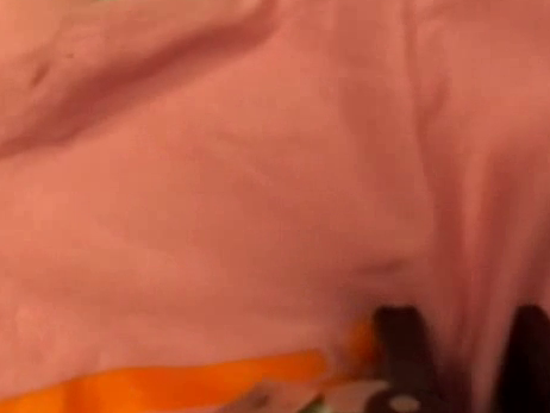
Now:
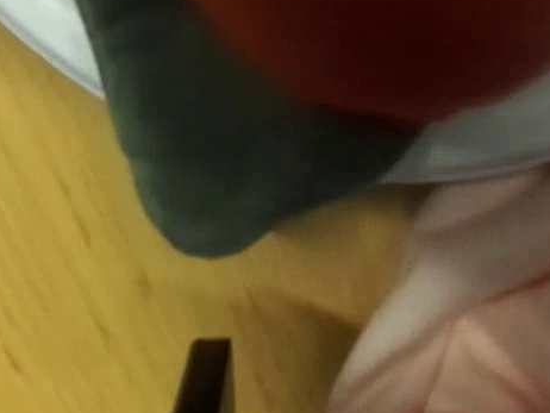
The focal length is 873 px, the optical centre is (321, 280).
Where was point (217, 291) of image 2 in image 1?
out of view
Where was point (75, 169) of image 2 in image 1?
out of view
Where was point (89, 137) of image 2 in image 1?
out of view
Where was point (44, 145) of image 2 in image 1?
out of view
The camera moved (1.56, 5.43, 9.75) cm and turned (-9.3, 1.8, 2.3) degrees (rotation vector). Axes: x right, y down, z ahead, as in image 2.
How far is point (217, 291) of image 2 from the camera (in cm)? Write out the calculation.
Same point in image 1: out of view, so can't triangulate
Depth by eye ≈ 20.9 cm
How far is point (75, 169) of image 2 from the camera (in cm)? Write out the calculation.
Same point in image 1: out of view, so can't triangulate
Depth by eye ≈ 19.7 cm
